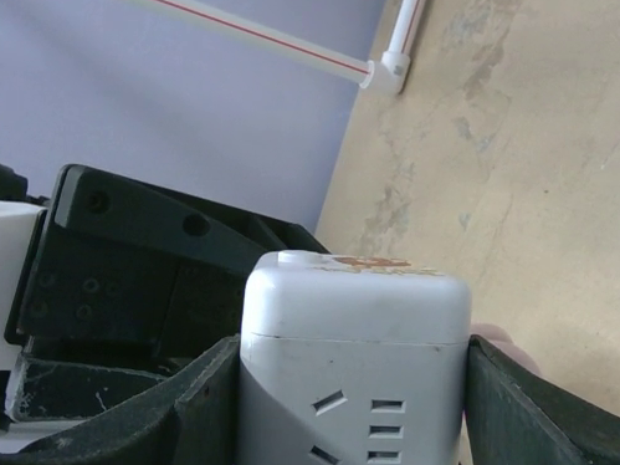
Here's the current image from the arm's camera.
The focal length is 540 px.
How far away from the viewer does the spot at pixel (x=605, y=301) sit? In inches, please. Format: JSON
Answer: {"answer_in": 12.9}
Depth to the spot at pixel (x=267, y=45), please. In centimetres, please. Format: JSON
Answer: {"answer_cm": 58.1}
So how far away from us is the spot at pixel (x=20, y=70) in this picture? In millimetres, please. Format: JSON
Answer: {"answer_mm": 674}
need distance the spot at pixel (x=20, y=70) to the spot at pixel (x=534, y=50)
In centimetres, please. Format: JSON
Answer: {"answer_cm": 58.4}
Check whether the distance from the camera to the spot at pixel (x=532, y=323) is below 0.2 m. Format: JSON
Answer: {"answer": false}
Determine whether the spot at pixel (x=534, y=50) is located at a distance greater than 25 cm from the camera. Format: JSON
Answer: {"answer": true}
